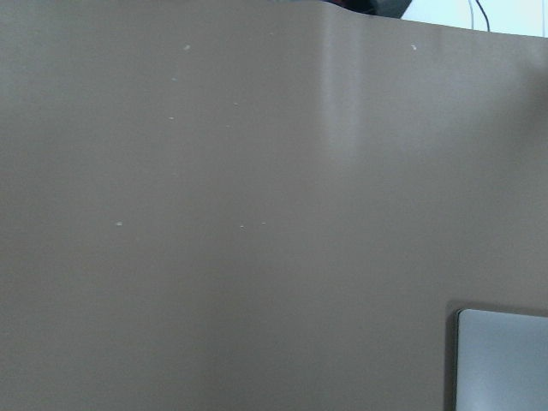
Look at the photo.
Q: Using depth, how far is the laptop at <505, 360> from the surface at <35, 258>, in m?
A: Roughly 0.510 m.
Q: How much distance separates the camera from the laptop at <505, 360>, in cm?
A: Its depth is about 41.9 cm.
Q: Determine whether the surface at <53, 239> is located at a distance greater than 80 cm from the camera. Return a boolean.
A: False
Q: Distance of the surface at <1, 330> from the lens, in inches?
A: About 16.1 in.
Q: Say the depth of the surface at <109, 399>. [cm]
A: Its depth is about 40.4 cm.
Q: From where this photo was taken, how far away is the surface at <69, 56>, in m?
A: About 0.460 m.
